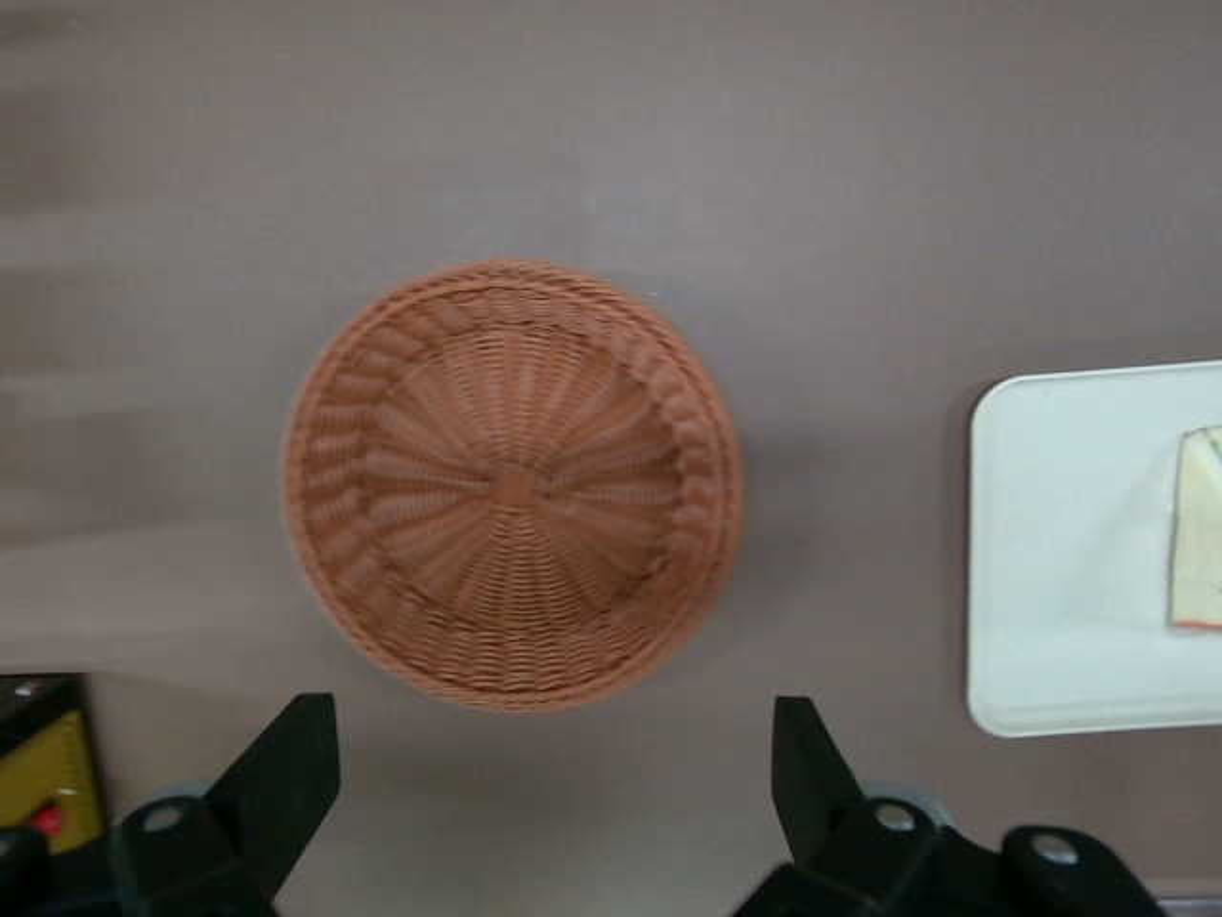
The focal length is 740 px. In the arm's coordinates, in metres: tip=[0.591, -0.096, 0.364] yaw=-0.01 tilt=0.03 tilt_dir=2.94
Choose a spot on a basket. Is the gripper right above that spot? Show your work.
Basket: pixel (516, 469)
Spot straight below the gripper: (611, 464)
Offset right in the image ≈ -0.066 m
Offset up in the image ≈ -0.003 m
Image right, in the arm's axes = (cos(yaw), sin(yaw)) = (cos(-0.01), sin(-0.01)) = (1.000, -0.010)
Image up, in the arm's axes = (-sin(yaw), cos(yaw)) = (0.010, 1.000)
Move = offset right * image right + offset up * image up = -0.066 * (1.000, -0.010) + (-0.003) * (0.010, 1.000) = (-0.066, -0.002) m
New position = tip + move = (0.591, -0.096) + (-0.066, -0.002) = (0.525, -0.098) m
Length of the move = sqrt((-0.066)^2 + (-0.002)^2) = 0.066 m
Lined up (within 0.02 m)? 0.066 >= 0.02, so no
